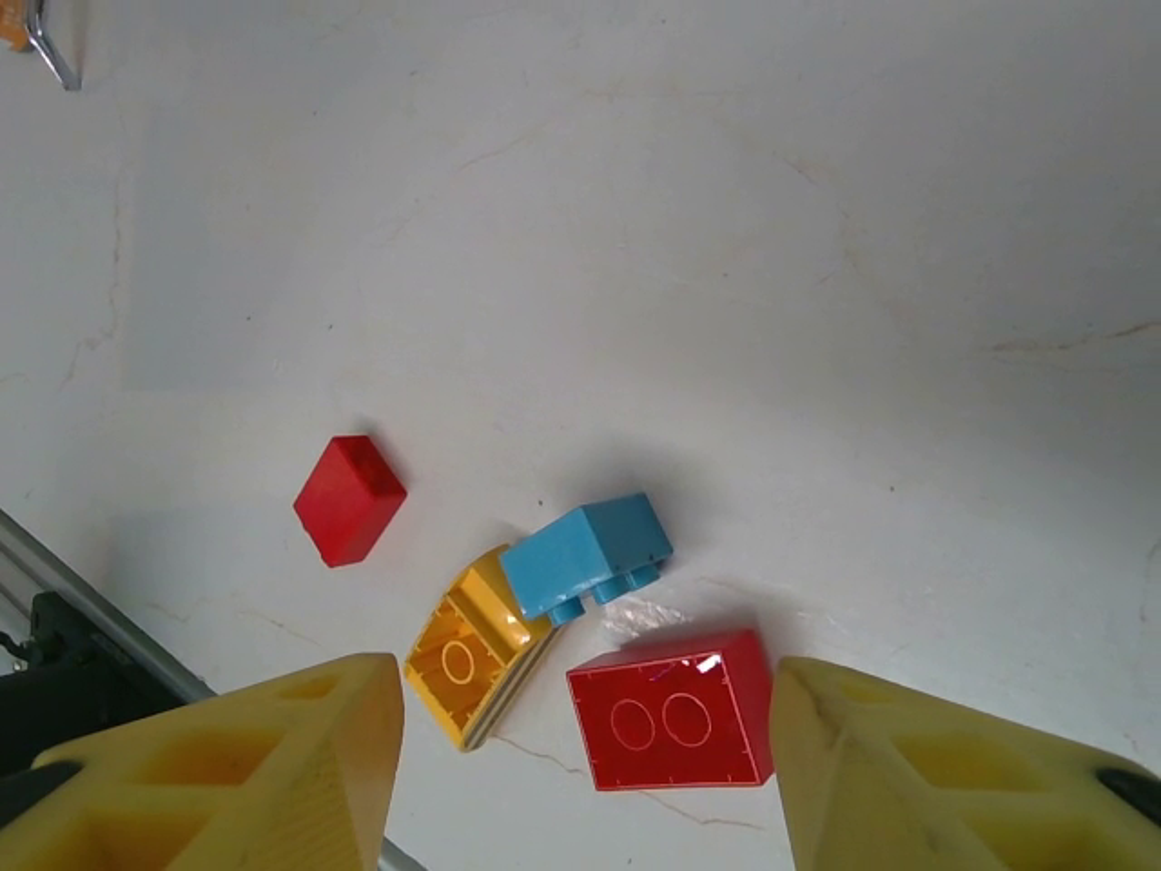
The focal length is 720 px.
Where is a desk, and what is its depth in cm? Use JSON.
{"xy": [817, 218], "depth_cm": 17.2}
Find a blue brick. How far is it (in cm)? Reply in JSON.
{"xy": [583, 561], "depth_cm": 17.6}
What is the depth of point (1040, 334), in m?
0.146
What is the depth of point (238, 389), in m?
0.320
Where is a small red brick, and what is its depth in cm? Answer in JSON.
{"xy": [349, 499], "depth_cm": 25.3}
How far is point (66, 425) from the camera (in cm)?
43.4
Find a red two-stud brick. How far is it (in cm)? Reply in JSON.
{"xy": [670, 732], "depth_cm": 17.5}
